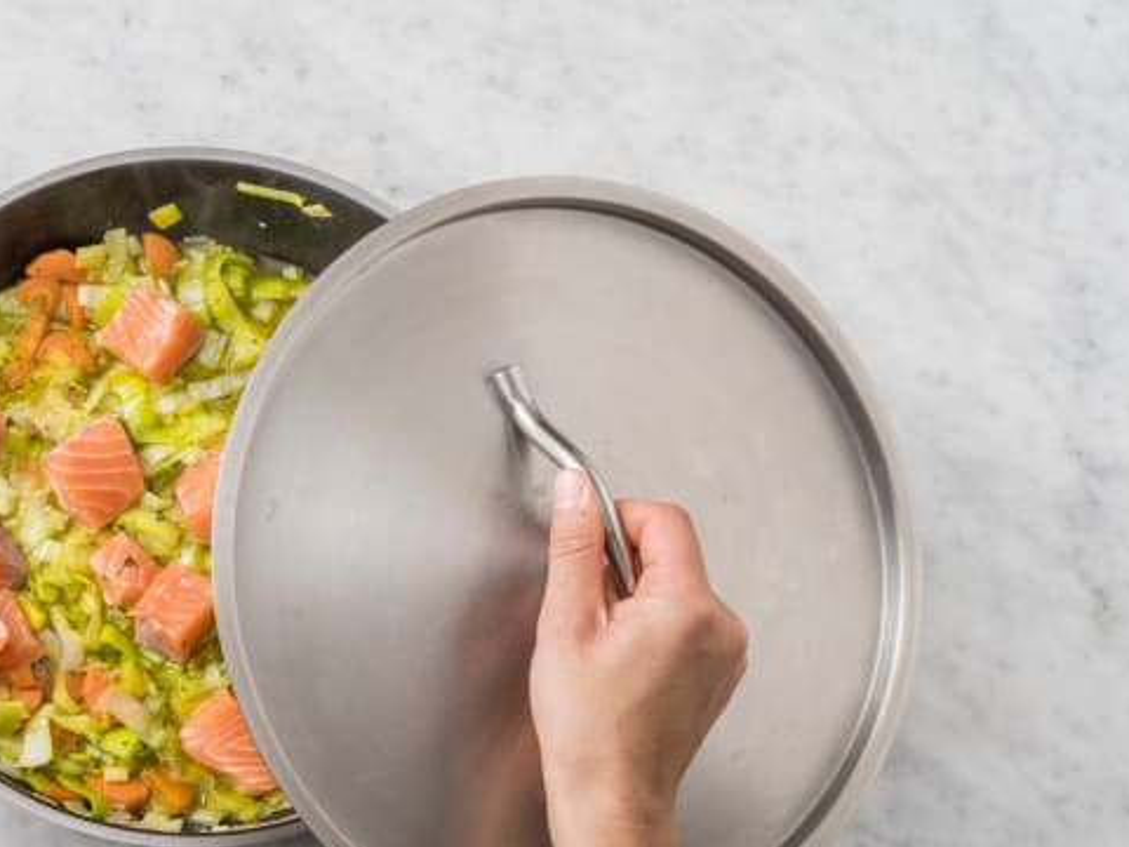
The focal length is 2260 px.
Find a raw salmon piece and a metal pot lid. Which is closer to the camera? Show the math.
Raw salmon piece: at (95, 474), depth ≈ 91.4 cm
Metal pot lid: at (462, 539), depth ≈ 77.5 cm
Compare the depths: 77.5 < 91.4
Closer: metal pot lid
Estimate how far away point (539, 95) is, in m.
1.022
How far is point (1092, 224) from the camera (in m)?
1.033
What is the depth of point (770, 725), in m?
0.827
